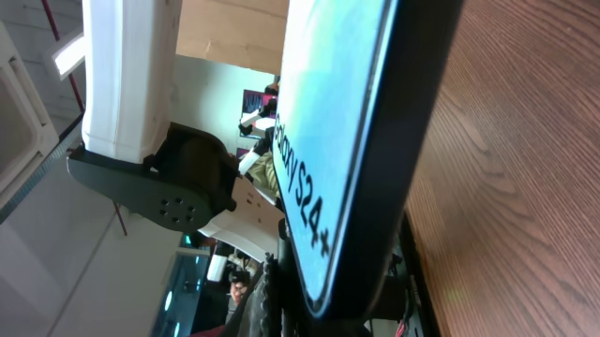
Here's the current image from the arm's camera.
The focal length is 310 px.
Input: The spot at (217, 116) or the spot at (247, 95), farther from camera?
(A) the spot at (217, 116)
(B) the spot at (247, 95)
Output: A
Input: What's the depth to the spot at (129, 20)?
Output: 0.2 m
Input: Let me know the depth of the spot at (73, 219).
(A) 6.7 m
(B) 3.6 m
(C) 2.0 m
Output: B
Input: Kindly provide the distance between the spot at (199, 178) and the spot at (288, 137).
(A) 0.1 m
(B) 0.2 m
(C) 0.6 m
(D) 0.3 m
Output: B
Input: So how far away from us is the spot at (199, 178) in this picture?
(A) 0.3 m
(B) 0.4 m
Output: A
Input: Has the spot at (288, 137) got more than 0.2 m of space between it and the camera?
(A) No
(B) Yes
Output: A
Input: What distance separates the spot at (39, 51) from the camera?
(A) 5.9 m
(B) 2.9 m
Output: B
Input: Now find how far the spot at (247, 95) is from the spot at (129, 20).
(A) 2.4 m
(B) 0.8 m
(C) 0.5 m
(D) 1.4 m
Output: A
